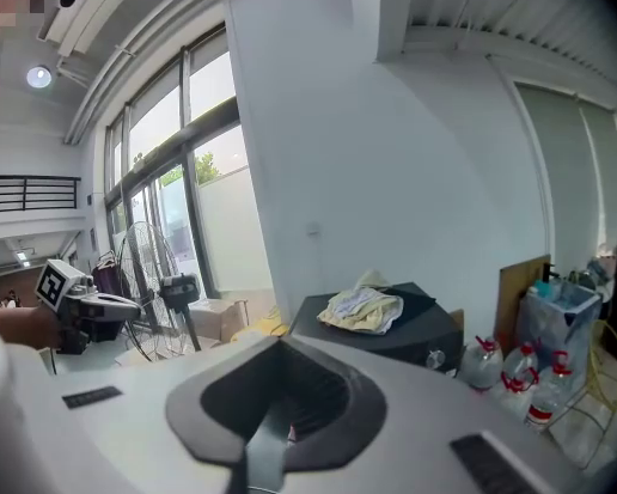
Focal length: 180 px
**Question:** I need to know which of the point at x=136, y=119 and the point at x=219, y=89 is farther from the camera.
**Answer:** point at x=136, y=119

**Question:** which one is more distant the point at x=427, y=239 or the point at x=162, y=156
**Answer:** point at x=162, y=156

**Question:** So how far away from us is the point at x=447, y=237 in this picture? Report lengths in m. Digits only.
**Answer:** 1.07

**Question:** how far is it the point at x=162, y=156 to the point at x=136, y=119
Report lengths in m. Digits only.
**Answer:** 1.48

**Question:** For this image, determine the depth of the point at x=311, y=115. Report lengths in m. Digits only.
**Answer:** 1.14

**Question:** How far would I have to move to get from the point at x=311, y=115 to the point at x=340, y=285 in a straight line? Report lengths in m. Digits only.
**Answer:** 1.23

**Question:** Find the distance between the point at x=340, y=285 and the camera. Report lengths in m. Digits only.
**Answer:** 1.25

